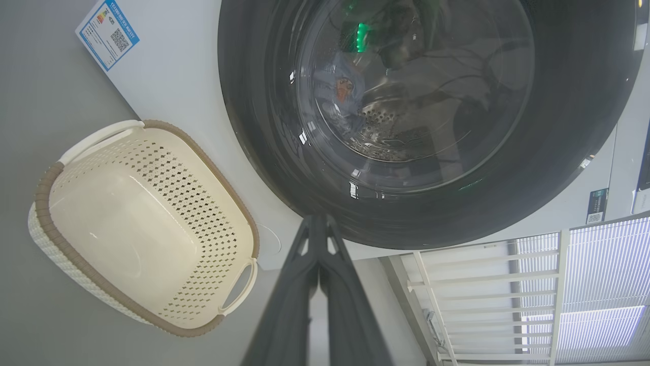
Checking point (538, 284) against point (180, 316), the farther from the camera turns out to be point (538, 284).
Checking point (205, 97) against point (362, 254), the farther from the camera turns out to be point (362, 254).
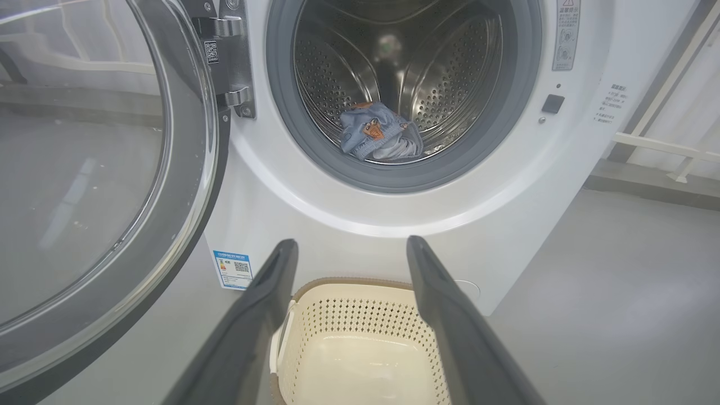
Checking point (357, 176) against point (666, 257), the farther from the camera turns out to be point (666, 257).
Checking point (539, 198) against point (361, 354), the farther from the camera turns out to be point (361, 354).
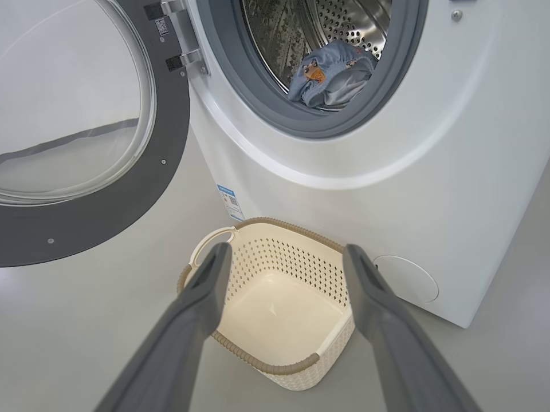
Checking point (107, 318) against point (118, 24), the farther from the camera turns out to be point (107, 318).
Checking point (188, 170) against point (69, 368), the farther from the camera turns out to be point (188, 170).
